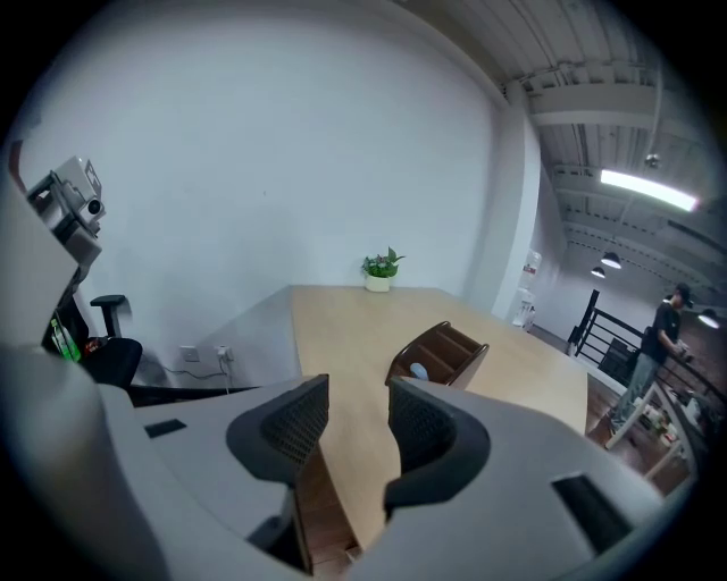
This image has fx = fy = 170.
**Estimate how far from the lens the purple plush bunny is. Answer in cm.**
I don't see a purple plush bunny.

**Distance from the spot at column 493, row 294 to the spot at column 457, row 377 in cm?**
131.4 centimeters

**nearer the camera? the spot at column 349, row 447 or the spot at column 449, row 344**
The spot at column 349, row 447

**Can the camera see the organizer right now? Reply YES or NO.**
YES

